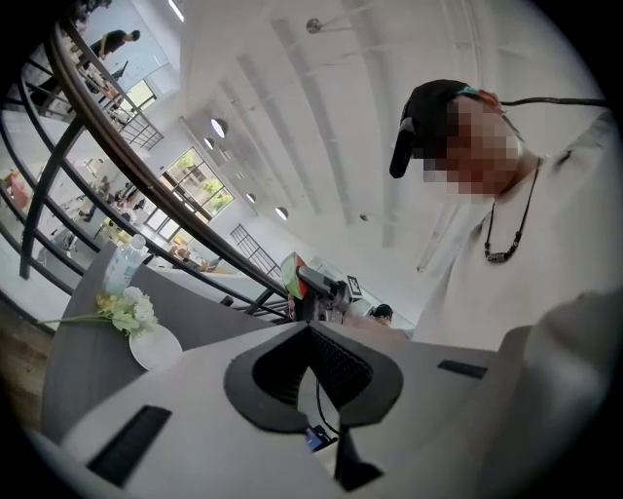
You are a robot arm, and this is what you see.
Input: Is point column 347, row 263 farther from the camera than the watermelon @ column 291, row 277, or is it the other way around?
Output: Probably point column 347, row 263.
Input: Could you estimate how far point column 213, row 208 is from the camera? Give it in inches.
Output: Around 257.5 in.
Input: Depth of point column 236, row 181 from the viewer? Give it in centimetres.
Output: It's roughly 582.3 cm from the lens.
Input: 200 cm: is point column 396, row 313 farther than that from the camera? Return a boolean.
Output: true
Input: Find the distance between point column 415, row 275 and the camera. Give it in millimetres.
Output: That's 3342 mm.
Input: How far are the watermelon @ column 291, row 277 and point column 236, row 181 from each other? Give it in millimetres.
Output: I get 7134 mm.
